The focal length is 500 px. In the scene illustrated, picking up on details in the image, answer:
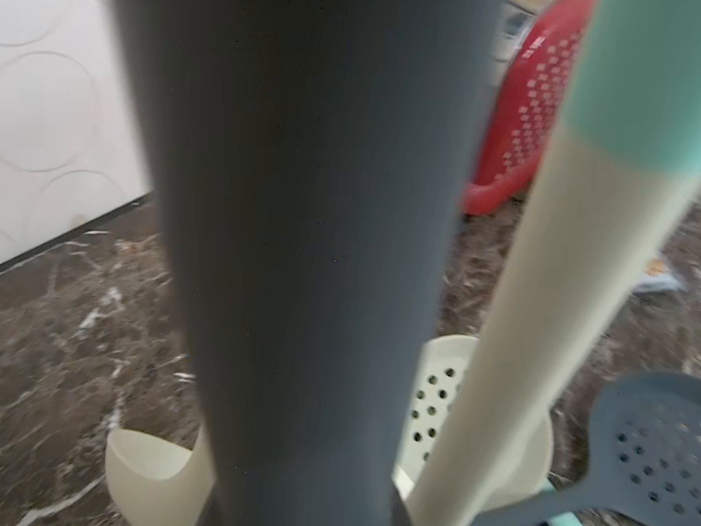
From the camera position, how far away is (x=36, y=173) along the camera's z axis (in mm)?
430

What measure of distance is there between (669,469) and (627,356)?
9.5 centimetres

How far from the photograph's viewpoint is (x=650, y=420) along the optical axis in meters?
0.387

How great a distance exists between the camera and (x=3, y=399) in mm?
334

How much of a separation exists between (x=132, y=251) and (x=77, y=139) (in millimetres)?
117

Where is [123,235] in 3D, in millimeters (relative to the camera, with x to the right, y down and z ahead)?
(-216, -25, 454)

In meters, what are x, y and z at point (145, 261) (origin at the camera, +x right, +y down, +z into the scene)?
(-0.186, -0.002, 0.437)

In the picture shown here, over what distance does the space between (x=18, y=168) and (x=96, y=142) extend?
0.074 metres

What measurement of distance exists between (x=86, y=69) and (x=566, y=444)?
1.578ft

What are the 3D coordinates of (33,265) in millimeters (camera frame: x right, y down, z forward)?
(-279, 2, 416)

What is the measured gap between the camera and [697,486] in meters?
0.358

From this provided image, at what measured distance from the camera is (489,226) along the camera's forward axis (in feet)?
1.747

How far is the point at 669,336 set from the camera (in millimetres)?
463

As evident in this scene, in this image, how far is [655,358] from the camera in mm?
444

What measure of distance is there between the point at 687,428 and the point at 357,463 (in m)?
0.406

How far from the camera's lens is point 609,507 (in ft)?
1.129

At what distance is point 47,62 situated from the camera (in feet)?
1.279
